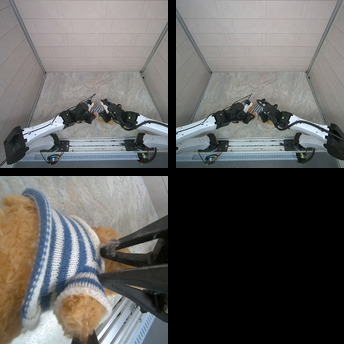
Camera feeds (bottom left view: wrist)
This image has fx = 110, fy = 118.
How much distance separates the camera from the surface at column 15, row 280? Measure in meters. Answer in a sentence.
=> The depth of the surface at column 15, row 280 is 0.077 m.
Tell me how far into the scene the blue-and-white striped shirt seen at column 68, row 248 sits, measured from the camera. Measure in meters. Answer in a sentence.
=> The blue-and-white striped shirt seen at column 68, row 248 is at a depth of 0.091 m.
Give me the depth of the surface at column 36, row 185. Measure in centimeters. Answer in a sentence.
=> Along the camera's viewing axis, the surface at column 36, row 185 is 23.0 cm out.
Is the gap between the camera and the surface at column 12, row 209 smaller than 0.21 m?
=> Yes
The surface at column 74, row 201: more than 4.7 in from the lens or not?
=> Yes
